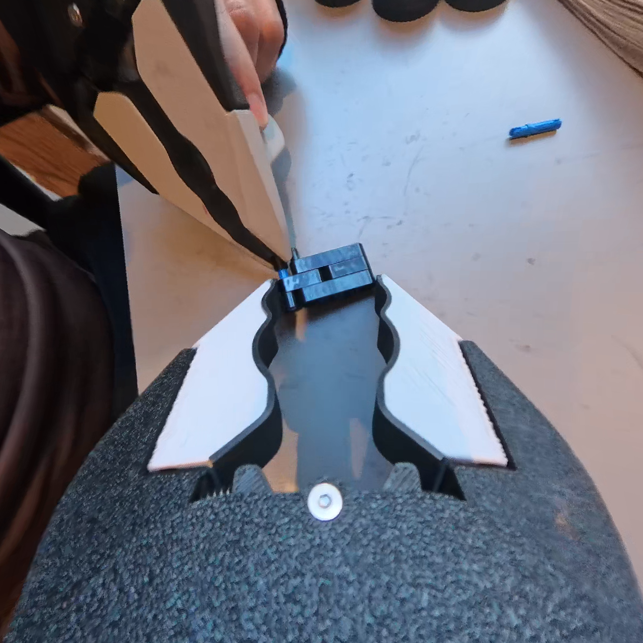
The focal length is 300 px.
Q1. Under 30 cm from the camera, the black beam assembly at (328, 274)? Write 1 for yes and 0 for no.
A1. 1

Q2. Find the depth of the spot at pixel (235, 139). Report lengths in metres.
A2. 0.114 m

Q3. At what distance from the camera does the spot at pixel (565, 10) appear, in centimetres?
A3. 16.4 cm

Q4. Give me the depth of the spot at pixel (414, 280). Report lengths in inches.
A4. 5.9 in

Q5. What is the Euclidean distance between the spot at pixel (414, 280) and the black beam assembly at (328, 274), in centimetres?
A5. 4.4 cm

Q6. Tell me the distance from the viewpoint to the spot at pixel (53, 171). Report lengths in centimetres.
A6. 73.1 cm

